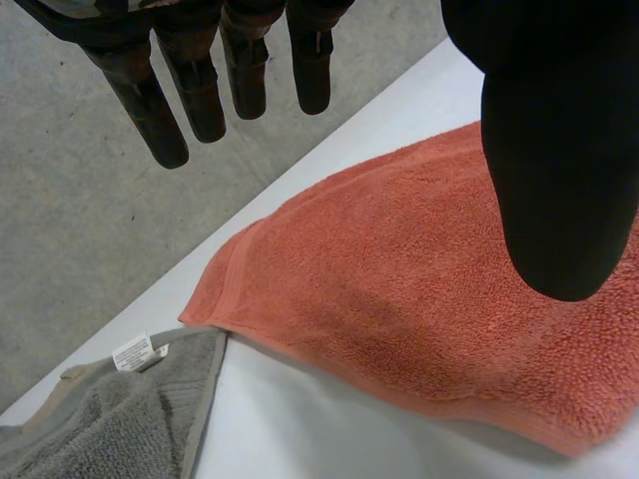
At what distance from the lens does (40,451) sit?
24.9 cm

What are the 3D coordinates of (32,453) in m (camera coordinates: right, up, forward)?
(-0.186, -0.136, 0.251)

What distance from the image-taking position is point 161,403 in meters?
0.264

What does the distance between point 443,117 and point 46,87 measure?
52.8 cm

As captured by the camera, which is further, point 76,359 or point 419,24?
point 419,24

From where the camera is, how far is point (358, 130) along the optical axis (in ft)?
2.113

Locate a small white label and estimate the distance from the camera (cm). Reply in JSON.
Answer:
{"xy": [133, 351], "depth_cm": 32.8}

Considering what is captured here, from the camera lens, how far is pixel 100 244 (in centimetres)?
58.9

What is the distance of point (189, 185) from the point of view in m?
0.637

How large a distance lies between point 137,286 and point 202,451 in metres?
0.435

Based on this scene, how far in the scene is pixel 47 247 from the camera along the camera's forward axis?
0.557 metres

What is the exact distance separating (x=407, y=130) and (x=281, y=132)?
0.892 ft

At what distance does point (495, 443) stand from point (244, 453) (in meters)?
0.143

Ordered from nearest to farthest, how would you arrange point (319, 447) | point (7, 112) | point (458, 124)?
point (319, 447), point (458, 124), point (7, 112)

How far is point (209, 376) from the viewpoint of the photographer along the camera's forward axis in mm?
303

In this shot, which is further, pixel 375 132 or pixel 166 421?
pixel 375 132

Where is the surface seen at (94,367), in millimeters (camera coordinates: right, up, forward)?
(-251, -139, 432)

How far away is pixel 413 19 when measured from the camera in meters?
0.797
